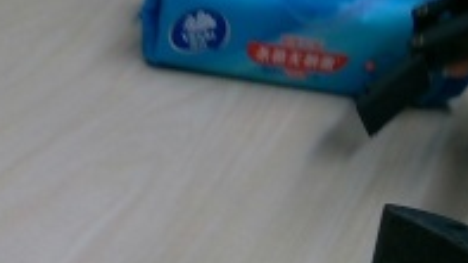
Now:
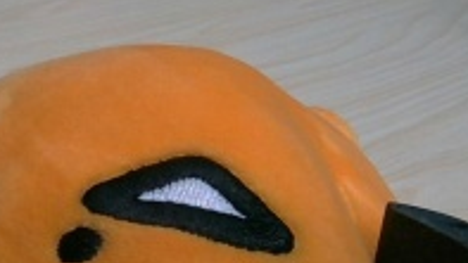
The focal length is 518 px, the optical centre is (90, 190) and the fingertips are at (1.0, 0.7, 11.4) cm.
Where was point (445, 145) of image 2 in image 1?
[25, 190]
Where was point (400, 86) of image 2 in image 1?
[1, 125]
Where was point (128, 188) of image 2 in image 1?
out of view
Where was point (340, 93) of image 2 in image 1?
out of view
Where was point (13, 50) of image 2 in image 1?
out of view
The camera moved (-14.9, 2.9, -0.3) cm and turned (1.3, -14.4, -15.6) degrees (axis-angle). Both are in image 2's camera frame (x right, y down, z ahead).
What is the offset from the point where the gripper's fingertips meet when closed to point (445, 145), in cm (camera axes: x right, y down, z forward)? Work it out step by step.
Same point in image 1: (25, 190)
Lens distortion: small
Without the rotation = (25, 190) rotated by (-1.3, 14.4, 15.6) degrees = (155, 202)
Parallax in x = 155 - 445 = -290 px
Pixels from centre = 155 - 90 = 65 px
Depth = (focal length × move right - pixels from centre × move ahead) / parallax = (518 × (-14.9) - 65 × (-0.3)) / (-290) = (-7718.2 - (-19.5)) / (-290) = -7698.7 / (-290) = 26.5 cm
Right of the camera ≈ 18.4 cm
Down from the camera ≈ -2.3 cm
Offset = (right, down, depth) - fingertips = (18.4, -2.3, 26.5) - (1.0, 0.7, 11.4) = (17.4, -3.0, 15.1) cm
Is that point where the fingertips would close? no
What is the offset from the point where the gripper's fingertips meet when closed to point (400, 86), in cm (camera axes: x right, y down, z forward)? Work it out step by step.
Same point in image 1: (1, 125)
Lens distortion: small
Without the rotation = (1, 125) rotated by (-1.3, 14.4, 15.6) degrees = (150, 134)
Parallax in x = 150 - 400 = -250 px
Pixels from centre = 150 - 90 = 60 px
Depth = (focal length × move right - pixels from centre × move ahead) / parallax = (518 × (-14.9) - 60 × (-0.3)) / (-250) = (-7718.2 - (-18)) / (-250) = -7700.2 / (-250) = 30.8 cm
Right of the camera ≈ 18.6 cm
Down from the camera ≈ -6.3 cm
Offset = (right, down, depth) - fingertips = (18.6, -6.3, 30.8) - (1.0, 0.7, 11.4) = (17.6, -7.0, 19.4) cm
Is that point where the fingertips would close? no
